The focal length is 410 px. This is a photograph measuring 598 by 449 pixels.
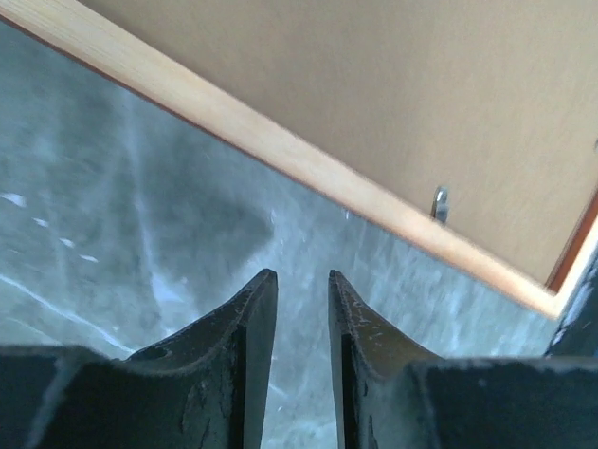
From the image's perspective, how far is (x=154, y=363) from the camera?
6.7cm

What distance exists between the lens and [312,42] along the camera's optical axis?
15.7 cm

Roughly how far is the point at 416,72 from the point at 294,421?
178mm

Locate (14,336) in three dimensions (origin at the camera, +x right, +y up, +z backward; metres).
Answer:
(-0.101, -0.040, -0.148)

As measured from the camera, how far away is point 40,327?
5.93 inches

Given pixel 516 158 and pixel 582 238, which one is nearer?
pixel 516 158

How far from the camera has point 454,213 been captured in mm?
204

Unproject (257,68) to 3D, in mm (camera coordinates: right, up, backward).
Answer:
(-15, 57, -151)

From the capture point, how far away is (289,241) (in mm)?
183

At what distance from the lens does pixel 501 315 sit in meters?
0.253

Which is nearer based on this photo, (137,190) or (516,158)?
(137,190)

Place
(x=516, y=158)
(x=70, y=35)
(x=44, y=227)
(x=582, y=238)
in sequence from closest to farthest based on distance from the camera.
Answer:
(x=70, y=35) → (x=44, y=227) → (x=516, y=158) → (x=582, y=238)

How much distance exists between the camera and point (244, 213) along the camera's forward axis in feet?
0.563

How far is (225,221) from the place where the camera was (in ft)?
0.554

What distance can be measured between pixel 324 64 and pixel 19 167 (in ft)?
0.372

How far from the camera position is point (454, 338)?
0.240 meters

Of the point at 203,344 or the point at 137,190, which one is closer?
the point at 203,344

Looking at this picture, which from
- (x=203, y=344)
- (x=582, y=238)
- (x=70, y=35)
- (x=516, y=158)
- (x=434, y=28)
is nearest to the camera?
(x=203, y=344)

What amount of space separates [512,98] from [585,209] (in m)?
0.101

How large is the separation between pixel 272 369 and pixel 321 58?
140 mm

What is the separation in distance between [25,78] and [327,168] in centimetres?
10.5

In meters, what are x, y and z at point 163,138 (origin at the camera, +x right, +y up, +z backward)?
(-0.050, 0.032, -0.153)

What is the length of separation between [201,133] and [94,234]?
5.4 centimetres
